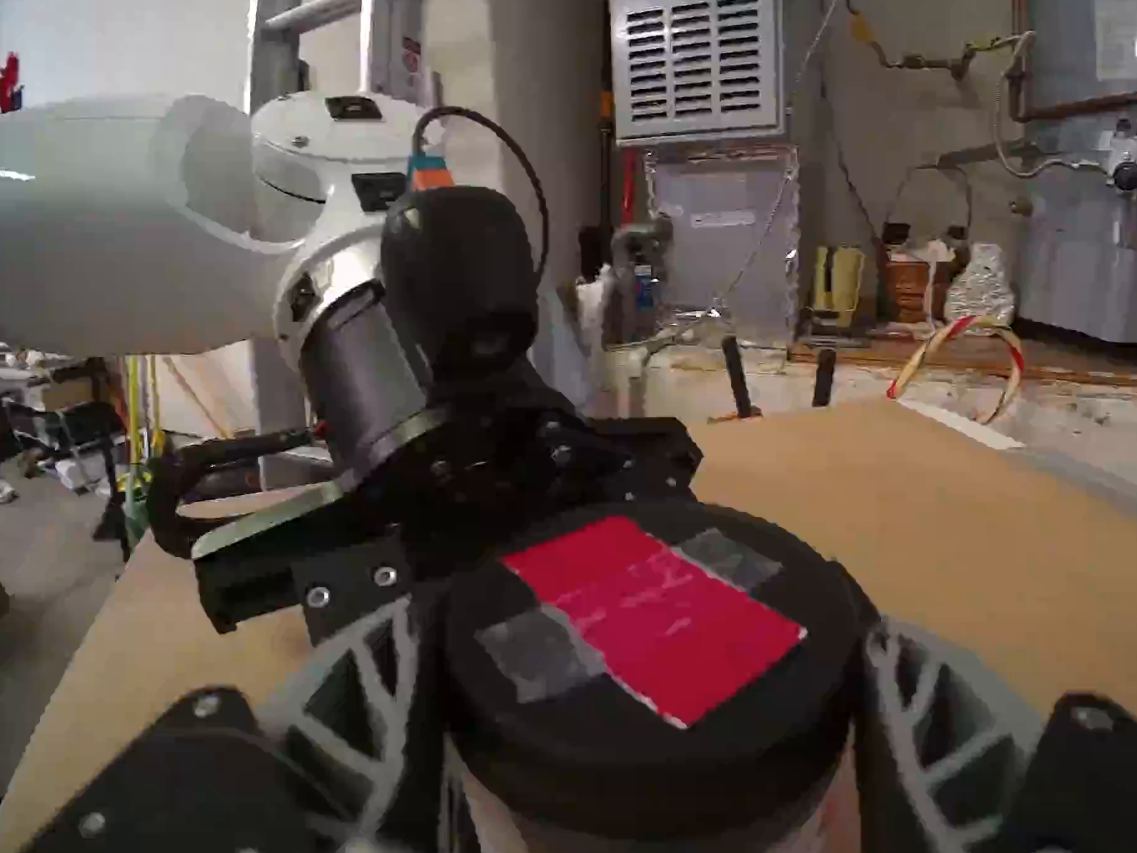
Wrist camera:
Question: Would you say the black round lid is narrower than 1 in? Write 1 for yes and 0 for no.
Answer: 0

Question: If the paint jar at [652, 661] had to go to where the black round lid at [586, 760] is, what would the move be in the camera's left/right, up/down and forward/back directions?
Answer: Left: 0.4 in, down: 0.3 in and back: 0.6 in.

